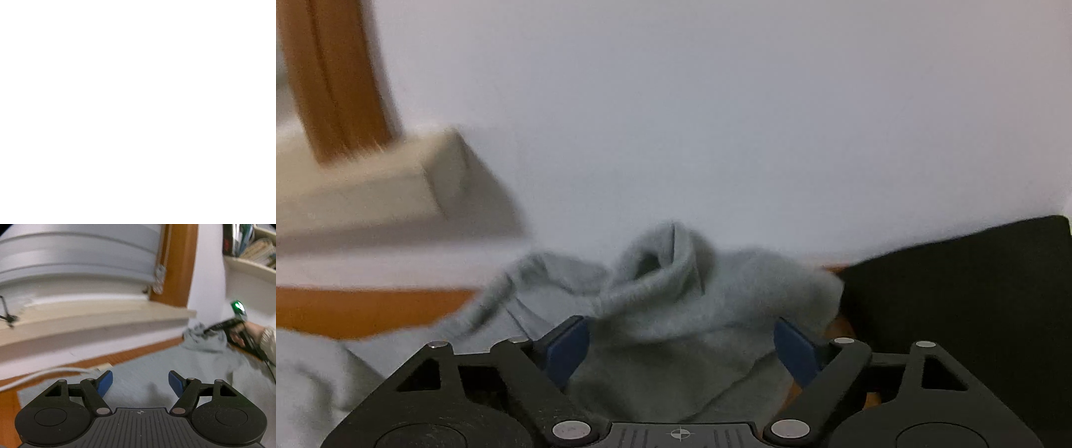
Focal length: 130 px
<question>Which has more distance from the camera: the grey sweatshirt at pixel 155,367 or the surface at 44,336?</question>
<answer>The more distant is the grey sweatshirt at pixel 155,367.</answer>
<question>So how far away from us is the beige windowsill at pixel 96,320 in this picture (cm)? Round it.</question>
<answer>21 cm from the camera.</answer>
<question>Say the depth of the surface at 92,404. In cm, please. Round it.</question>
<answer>Somewhere near 7 cm.</answer>
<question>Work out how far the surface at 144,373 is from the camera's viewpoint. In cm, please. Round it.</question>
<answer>The depth is 24 cm.</answer>
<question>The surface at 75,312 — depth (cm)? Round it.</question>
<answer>It's 21 cm away.</answer>
